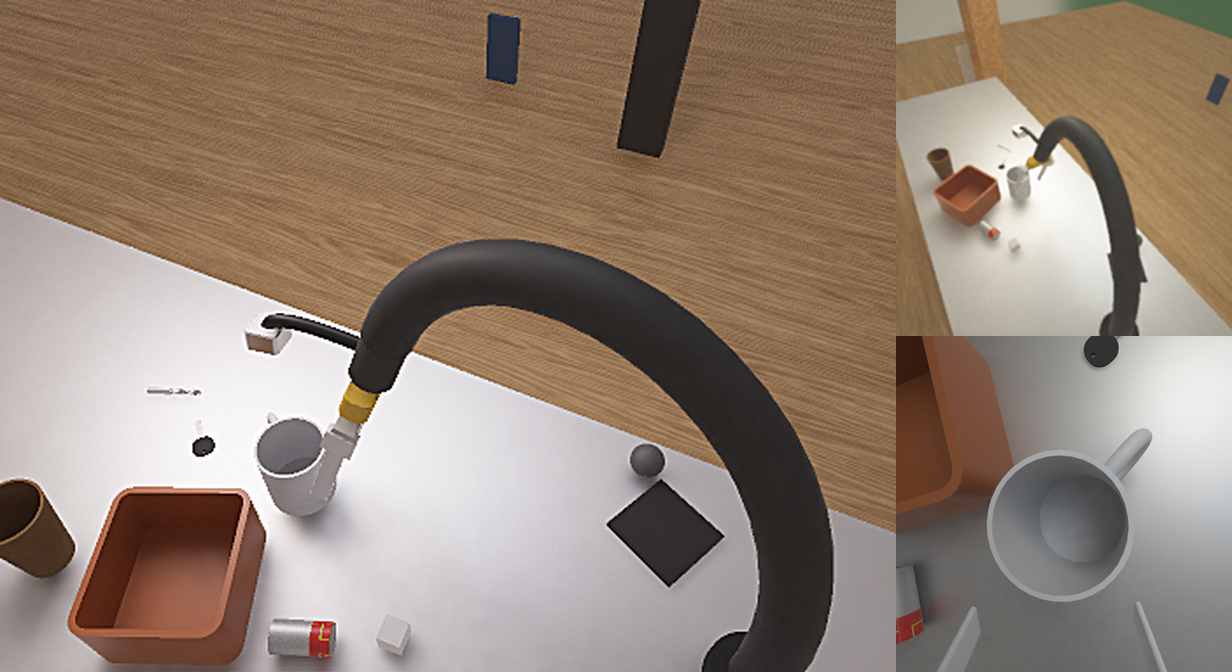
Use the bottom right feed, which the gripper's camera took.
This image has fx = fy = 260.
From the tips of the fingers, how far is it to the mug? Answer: 8.8 cm
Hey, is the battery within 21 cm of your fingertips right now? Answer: yep
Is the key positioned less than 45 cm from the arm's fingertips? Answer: yep
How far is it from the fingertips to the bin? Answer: 21.7 cm
